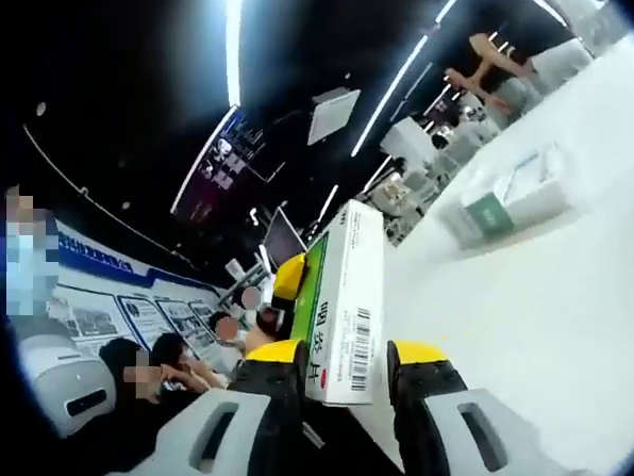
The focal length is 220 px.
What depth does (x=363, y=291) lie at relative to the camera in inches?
4.47

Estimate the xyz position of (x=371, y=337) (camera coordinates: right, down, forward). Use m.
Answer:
(0.026, 0.048, 0.100)

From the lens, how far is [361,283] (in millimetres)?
116

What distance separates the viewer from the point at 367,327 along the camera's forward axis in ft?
0.336

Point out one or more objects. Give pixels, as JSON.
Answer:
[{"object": "low clear tray", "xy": [514, 200]}]

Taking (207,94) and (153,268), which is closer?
(207,94)

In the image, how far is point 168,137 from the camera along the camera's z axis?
1811mm

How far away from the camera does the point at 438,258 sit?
33.3 cm

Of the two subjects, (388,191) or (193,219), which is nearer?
(193,219)

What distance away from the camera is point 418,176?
119.82 inches

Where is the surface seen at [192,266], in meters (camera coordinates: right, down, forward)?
(-2.403, 0.529, 3.802)

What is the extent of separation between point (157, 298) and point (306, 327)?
2.677m

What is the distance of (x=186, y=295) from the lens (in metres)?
2.939

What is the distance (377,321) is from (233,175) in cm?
91.1

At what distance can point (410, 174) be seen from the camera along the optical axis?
3.126 meters

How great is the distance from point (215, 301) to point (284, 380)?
15.314 ft

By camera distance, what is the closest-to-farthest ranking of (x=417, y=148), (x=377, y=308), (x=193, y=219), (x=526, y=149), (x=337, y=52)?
(x=377, y=308) → (x=526, y=149) → (x=193, y=219) → (x=337, y=52) → (x=417, y=148)

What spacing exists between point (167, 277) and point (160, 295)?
678 millimetres
